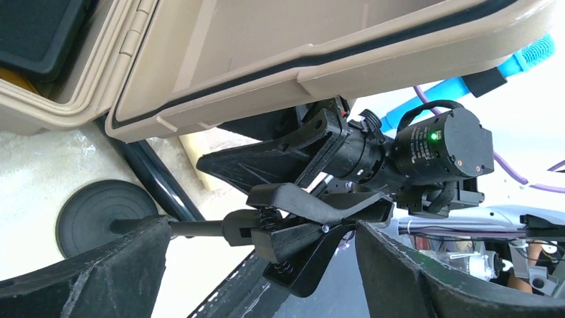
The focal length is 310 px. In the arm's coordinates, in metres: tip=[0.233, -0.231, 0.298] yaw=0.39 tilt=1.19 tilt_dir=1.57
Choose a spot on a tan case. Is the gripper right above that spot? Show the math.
Tan case: pixel (184, 64)
Where the gripper would land: (262, 225)
Gap right in the picture ~ -0.003 m
Gap up in the picture ~ 0.119 m
Picture right, in the arm's axes = (cos(yaw), sin(yaw)) = (cos(0.39), sin(0.39)) = (0.925, 0.380)
Picture up, in the arm's axes = (-sin(yaw), cos(yaw)) = (-0.380, 0.925)
Move = gap right * picture right + gap up * picture up = -0.003 * (0.925, 0.380) + 0.119 * (-0.380, 0.925) = (-0.048, 0.109) m
New position = tip + move = (0.233, -0.231) + (-0.048, 0.109) = (0.185, -0.122) m
Distance to move = sqrt((-0.048)**2 + 0.109**2) = 0.119 m
Lined up (within 0.02 m)? 0.119 >= 0.02, so no
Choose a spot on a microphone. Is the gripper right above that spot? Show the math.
Microphone: pixel (450, 89)
Where the gripper would land: (262, 225)
Gap right in the picture ~ 0.357 m
Gap up in the picture ~ 0.197 m
Picture right, in the arm's axes = (cos(yaw), sin(yaw)) = (cos(0.39), sin(0.39)) = (0.925, 0.380)
Picture up, in the arm's axes = (-sin(yaw), cos(yaw)) = (-0.380, 0.925)
Move = gap right * picture right + gap up * picture up = 0.357 * (0.925, 0.380) + 0.197 * (-0.380, 0.925) = (0.255, 0.318) m
New position = tip + move = (0.233, -0.231) + (0.255, 0.318) = (0.488, 0.087) m
Distance to move = sqrt(0.255**2 + 0.318**2) = 0.408 m
Lined up (within 0.02 m)? 0.408 >= 0.02, so no
